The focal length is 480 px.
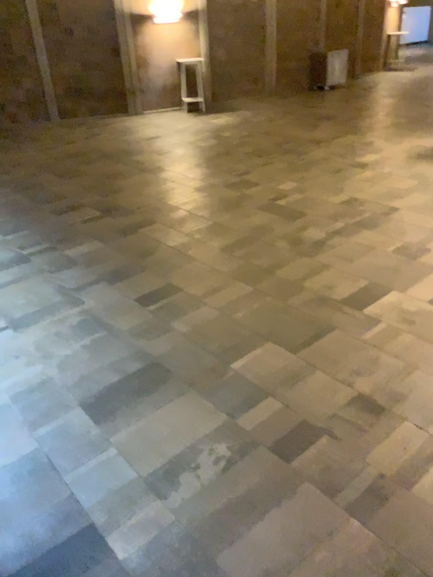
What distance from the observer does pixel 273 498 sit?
2277 mm

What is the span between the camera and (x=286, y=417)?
8.98 ft

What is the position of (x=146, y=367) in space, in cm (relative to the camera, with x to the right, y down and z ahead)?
(-46, 57, 320)

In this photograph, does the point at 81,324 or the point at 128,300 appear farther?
the point at 128,300

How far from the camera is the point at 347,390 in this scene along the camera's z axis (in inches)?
114

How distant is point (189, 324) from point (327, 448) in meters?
1.47

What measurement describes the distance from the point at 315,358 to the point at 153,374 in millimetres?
1086

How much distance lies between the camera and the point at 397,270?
13.7ft

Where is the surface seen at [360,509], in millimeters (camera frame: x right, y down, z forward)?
(669, 1047, 2195)

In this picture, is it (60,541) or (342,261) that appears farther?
(342,261)

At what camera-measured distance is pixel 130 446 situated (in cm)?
261

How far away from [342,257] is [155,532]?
10.0 feet

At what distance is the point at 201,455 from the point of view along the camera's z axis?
2529mm

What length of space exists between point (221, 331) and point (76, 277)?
64.5 inches

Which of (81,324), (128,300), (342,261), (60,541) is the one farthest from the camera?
(342,261)

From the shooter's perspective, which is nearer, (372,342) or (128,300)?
(372,342)

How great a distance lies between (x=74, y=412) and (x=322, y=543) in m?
1.57

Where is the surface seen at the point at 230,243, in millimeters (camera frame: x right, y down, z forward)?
(148, -396, 4859)

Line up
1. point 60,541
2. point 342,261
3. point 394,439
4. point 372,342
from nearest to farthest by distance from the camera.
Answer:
point 60,541
point 394,439
point 372,342
point 342,261

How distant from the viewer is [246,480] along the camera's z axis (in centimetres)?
238

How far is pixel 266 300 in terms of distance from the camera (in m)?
3.88

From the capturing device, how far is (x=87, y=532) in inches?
85.8

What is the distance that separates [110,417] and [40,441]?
1.31ft
